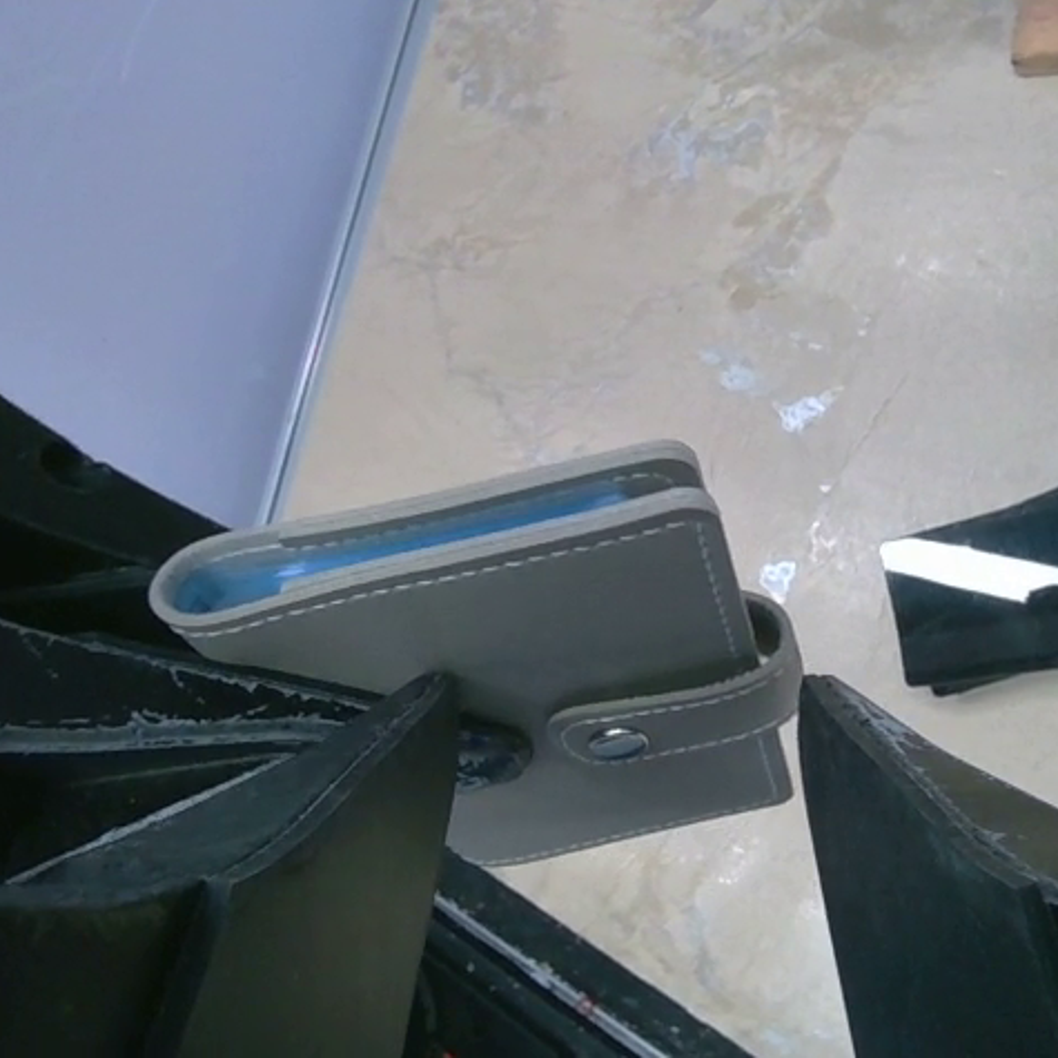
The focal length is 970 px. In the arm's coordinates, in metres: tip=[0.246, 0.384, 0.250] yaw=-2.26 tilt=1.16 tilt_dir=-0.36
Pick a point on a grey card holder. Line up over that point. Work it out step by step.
Grey card holder: at (535, 584)
Where the gripper would land: (647, 710)
Gap right in the picture ≈ 0.004 m
Gap up in the picture ≈ 0.015 m
Picture right, in the arm's axes = (cos(yaw), sin(yaw)) = (cos(-2.26), sin(-2.26)) = (-0.636, -0.772)
Picture up, in the arm's axes = (-sin(yaw), cos(yaw)) = (0.772, -0.636)
Move = gap right * picture right + gap up * picture up = 0.004 * (-0.636, -0.772) + 0.015 * (0.772, -0.636) = (0.009, -0.013) m
Target = tip + move = (0.246, 0.384) + (0.009, -0.013) = (0.255, 0.371) m
Distance to move = sqrt(0.009^2 + (-0.013)^2) = 0.016 m
Lined up before the move (within 0.02 m)? 0.016 < 0.02, so yes
